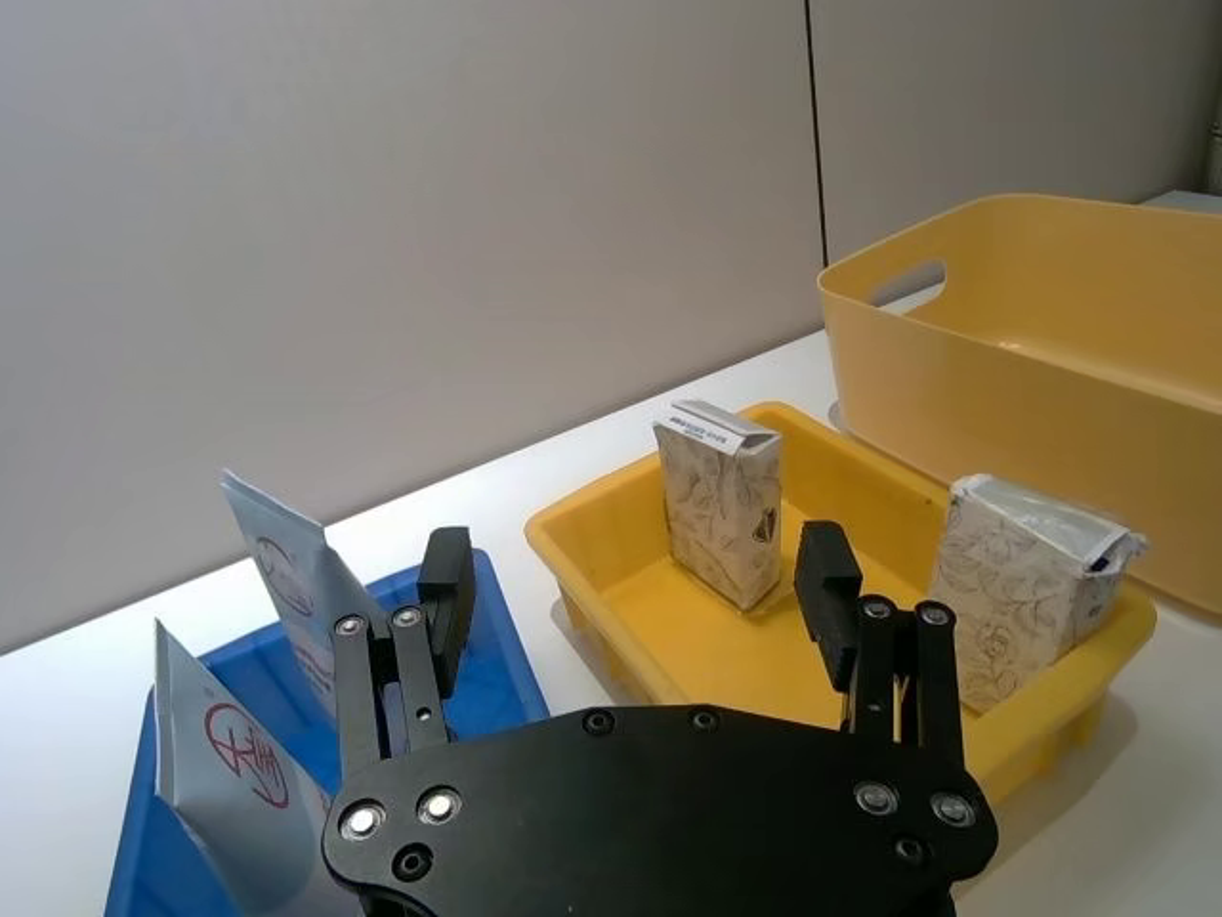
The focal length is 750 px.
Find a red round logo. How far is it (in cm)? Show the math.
Position in the image: (239, 744)
Edges: (207, 711), (287, 790)
Size in pixels = sqrt((287 - 207)^2 + (790 - 711)^2) = 112 px
Actual size: about 3.6 cm
Distance from the camera = focal length * actual size / size in pixels = 750 * 3.6 / 112 = 24.1 cm
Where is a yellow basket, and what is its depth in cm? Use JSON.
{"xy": [1100, 325], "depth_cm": 48.8}
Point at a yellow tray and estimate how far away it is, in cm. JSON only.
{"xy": [676, 644], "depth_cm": 38.6}
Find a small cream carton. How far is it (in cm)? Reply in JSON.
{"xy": [1028, 572], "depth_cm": 27.4}
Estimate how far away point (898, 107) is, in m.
0.616
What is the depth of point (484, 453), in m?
0.593
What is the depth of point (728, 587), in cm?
39.1
